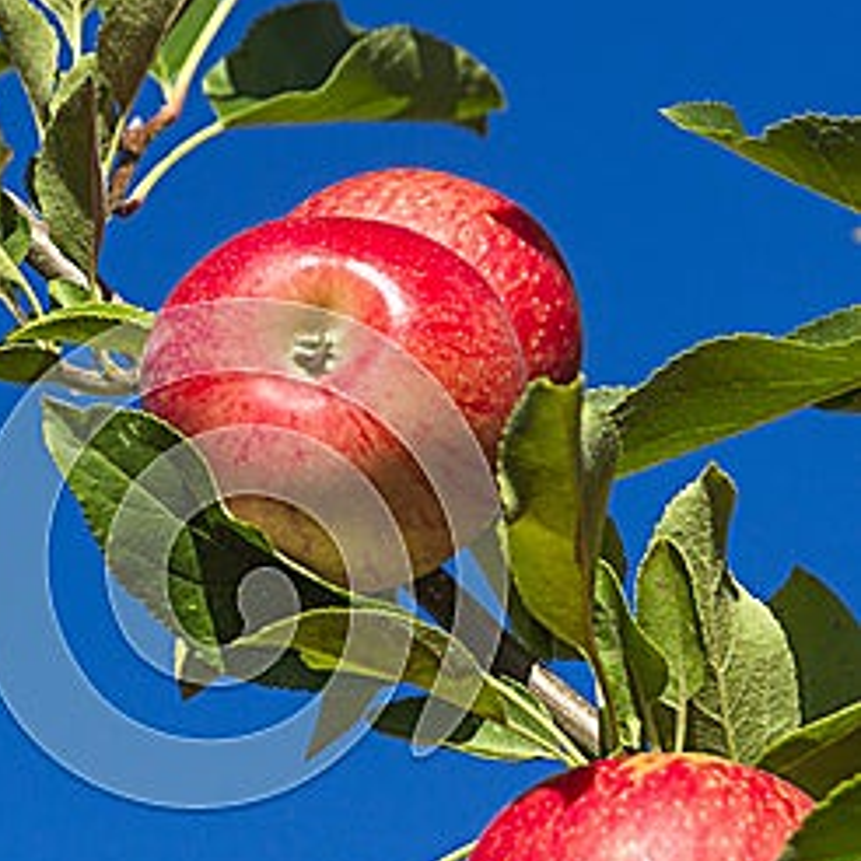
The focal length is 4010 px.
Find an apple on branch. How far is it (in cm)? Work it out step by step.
Position in the image: (341, 390)
Edge pixels: (211, 253), (477, 533)
Apparent span = √((477 - 211)² + (533 - 253)²) = 386 px
Physical span ≈ 7.1 cm
Depth = focal length × physical span / apparent span = 4010 × 7.1 / 386 = 73.8 cm
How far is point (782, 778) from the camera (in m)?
0.720
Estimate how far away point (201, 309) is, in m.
0.744
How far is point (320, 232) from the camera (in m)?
0.758
